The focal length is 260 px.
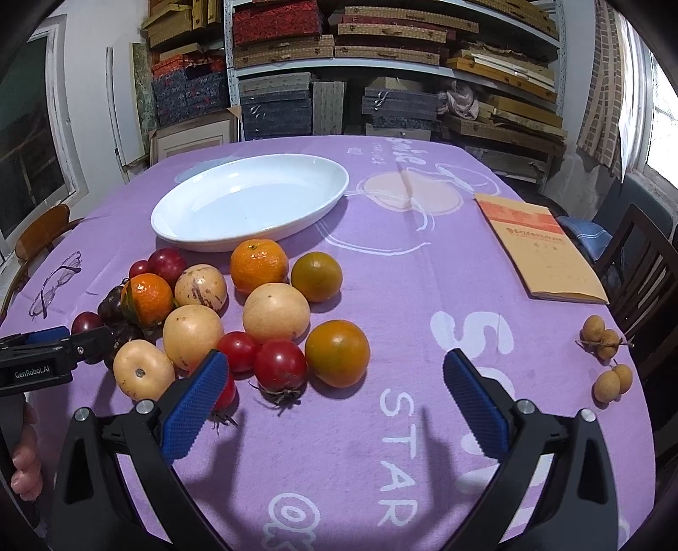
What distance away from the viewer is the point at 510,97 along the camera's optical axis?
938mm

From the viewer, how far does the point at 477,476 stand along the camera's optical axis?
0.331ft

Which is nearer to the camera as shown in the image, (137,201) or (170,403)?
(170,403)

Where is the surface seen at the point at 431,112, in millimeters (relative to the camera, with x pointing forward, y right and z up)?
(1111, 511, 894)

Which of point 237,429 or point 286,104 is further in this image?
point 286,104

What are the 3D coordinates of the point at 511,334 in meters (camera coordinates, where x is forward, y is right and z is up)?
(0.174, 0.144, -0.045)

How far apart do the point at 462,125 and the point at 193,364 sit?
4.591 feet

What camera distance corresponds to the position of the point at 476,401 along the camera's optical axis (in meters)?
0.075

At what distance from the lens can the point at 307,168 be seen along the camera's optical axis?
37.1cm

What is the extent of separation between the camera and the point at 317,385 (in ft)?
0.504

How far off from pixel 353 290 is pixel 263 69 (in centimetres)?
141.2

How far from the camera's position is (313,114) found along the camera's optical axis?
1.199 meters

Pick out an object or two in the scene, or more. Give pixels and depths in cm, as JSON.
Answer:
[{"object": "empty white dish", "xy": [250, 199], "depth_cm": 33.1}]

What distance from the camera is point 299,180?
1.205 ft

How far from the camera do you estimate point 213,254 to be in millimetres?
251

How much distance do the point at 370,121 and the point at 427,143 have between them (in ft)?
2.357

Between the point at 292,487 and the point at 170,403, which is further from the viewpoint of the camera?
the point at 292,487

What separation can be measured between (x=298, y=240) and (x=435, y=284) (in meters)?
0.142
